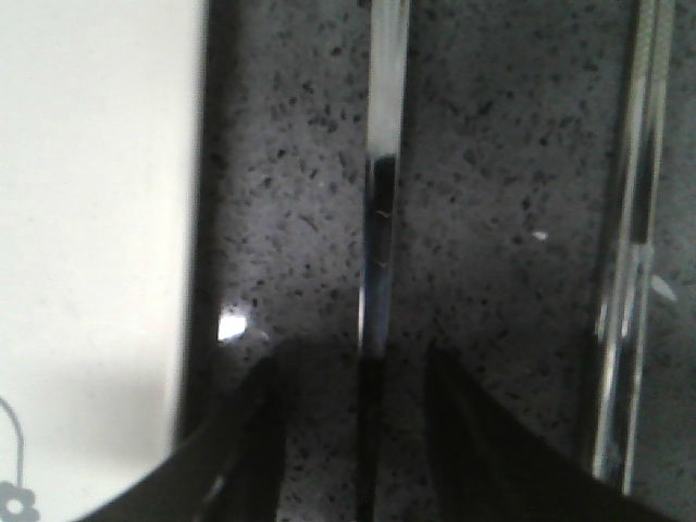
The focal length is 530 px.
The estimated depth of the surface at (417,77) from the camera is 11.9 cm.
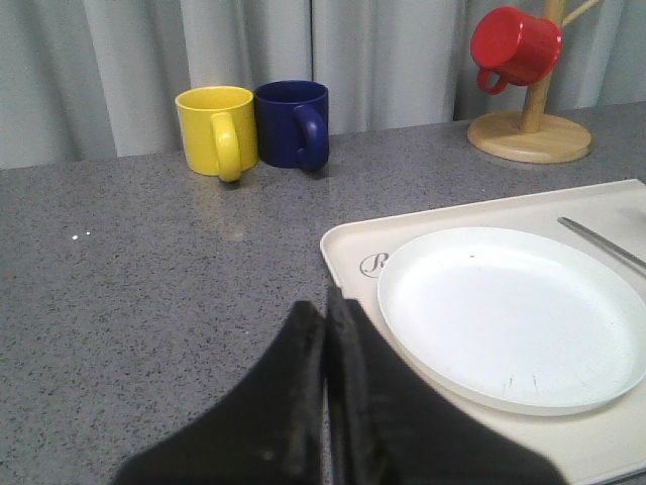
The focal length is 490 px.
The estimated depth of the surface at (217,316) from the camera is 37.2 cm.
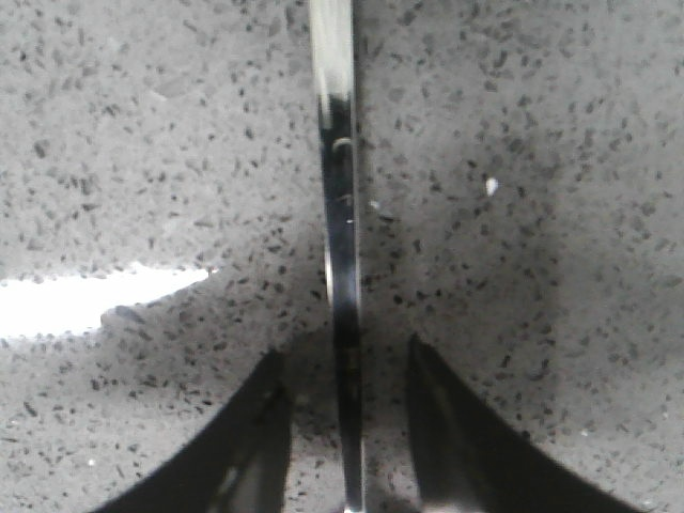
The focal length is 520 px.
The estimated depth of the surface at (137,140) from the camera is 11.2 cm.
